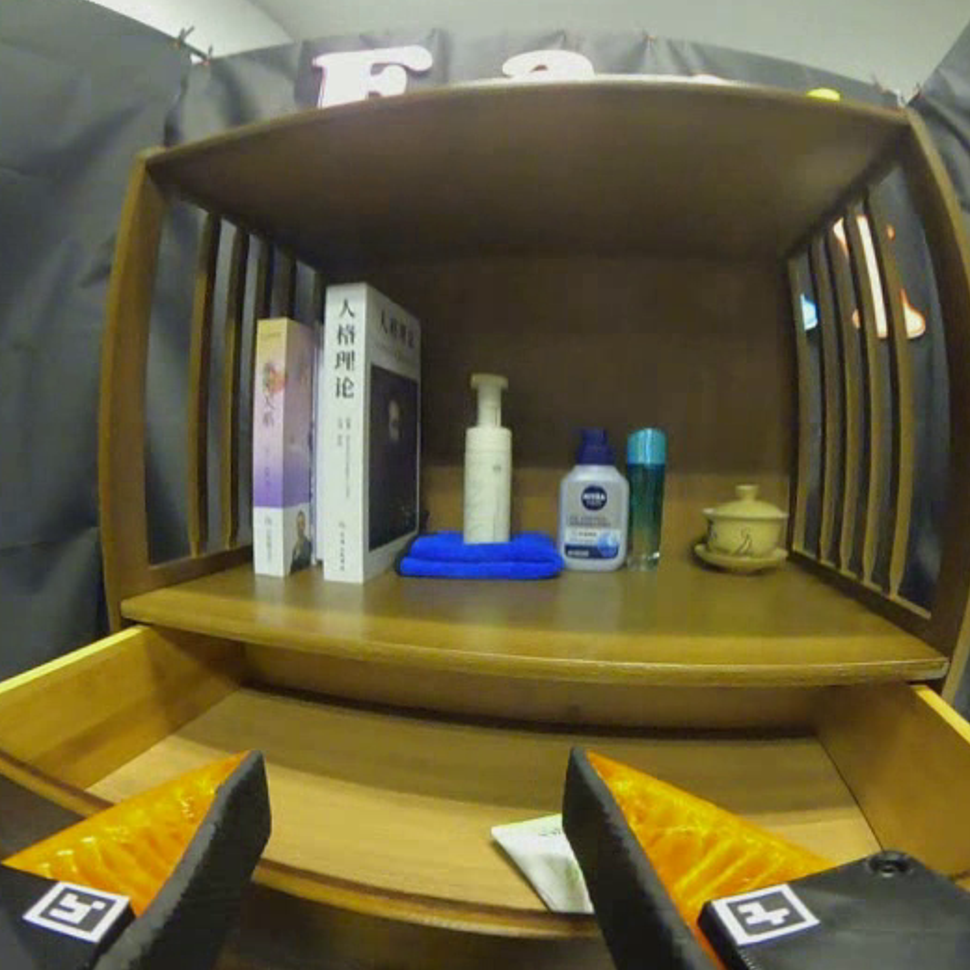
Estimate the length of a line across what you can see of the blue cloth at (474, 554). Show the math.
True size ≈ 12.5 cm
Edges: (406, 554), (557, 554)
Size in pixels = 557 - 406 = 151 px
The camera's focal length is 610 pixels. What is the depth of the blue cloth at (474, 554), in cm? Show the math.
Depth = focal length × true size / size in pixels = 610 × 12.5 / 151 = 50.5 cm
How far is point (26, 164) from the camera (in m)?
0.714
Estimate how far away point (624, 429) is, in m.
0.615
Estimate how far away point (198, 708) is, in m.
0.427
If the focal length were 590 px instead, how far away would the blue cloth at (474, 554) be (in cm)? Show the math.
Depth = focal length × true size / size in pixels = 590 × 12.5 / 151 = 48.8 cm
